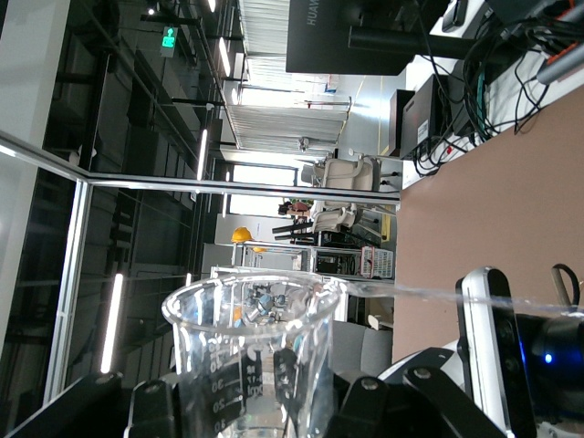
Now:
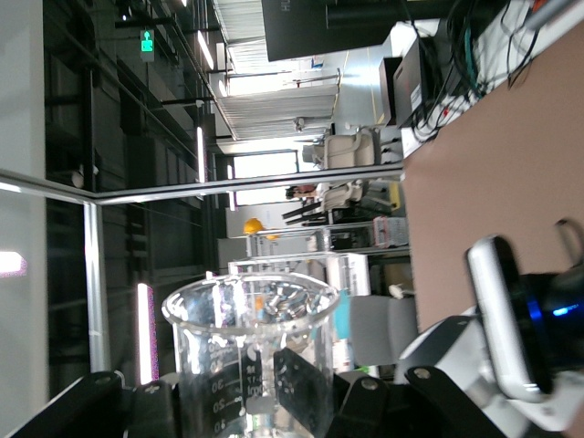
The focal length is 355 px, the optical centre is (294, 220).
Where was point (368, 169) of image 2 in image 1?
[366, 194]
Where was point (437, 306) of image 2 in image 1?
[413, 341]
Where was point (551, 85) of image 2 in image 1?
[555, 136]
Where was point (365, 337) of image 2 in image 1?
[335, 363]
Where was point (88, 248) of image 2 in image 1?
[72, 227]
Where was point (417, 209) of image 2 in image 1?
[408, 240]
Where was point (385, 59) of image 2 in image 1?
[398, 91]
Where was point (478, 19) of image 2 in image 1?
[493, 64]
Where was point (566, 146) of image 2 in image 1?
[562, 197]
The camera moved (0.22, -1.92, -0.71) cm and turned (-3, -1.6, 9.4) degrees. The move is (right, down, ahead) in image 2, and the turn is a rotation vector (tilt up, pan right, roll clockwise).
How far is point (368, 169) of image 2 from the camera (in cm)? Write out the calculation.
Same point in image 1: (366, 194)
Lens distortion: small
Corrected for the turn = (366, 194) rotated by (3, 1.6, -9.4) degrees = (370, 163)
Shift in y = 163 - 169 = -6 px, too small to triangulate
Depth by eye: about 126.9 cm
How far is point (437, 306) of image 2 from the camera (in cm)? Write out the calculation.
Same point in image 1: (413, 341)
Lens distortion: small
Corrected for the turn = (413, 341) rotated by (3, 1.6, -9.4) degrees = (439, 300)
Shift in y = 300 - 306 = -6 px, too small to triangulate
Depth by eye: about 108.4 cm
